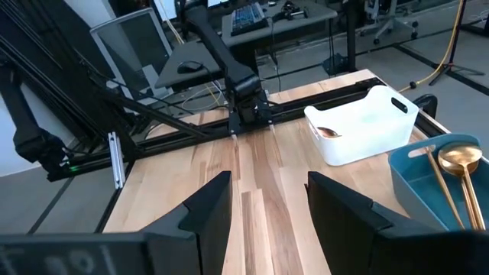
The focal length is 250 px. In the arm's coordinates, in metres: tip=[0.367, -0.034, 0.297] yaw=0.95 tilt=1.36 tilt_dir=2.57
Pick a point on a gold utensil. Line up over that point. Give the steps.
Gold utensil: pixel (462, 153)
Spot straight below the gripper: below the image
Offset right in the image ~ 0.271 m
Offset up in the image ~ 0.222 m
Image right, in the arm's axes = (cos(yaw), sin(yaw)) = (cos(0.95), sin(0.95)) = (0.582, 0.813)
Image up, in the arm's axes = (-sin(yaw), cos(yaw)) = (-0.813, 0.582)
Move = offset right * image right + offset up * image up = 0.271 * (0.582, 0.813) + 0.222 * (-0.813, 0.582) = (-0.023, 0.350) m
Goal = tip + move = (0.367, -0.034) + (-0.023, 0.350) = (0.344, 0.316) m
Distance to move = sqrt((-0.023)**2 + 0.350**2) = 0.351 m
Lined up to begin with (within 0.02 m)? 0.351 >= 0.02, so no
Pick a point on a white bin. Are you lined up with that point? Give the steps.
White bin: pixel (369, 130)
Spot straight below the gripper: below the image
Offset right in the image ~ 0.169 m
Offset up in the image ~ 0.317 m
Image right, in the arm's axes = (cos(yaw), sin(yaw)) = (cos(0.95), sin(0.95)) = (0.582, 0.813)
Image up, in the arm's axes = (-sin(yaw), cos(yaw)) = (-0.813, 0.582)
Move = offset right * image right + offset up * image up = 0.169 * (0.582, 0.813) + 0.317 * (-0.813, 0.582) = (-0.159, 0.322) m
Goal = tip + move = (0.367, -0.034) + (-0.159, 0.322) = (0.208, 0.288) m
Distance to move = sqrt((-0.159)**2 + 0.322**2) = 0.359 m
Lined up (within 0.02 m)? 0.359 >= 0.02, so no
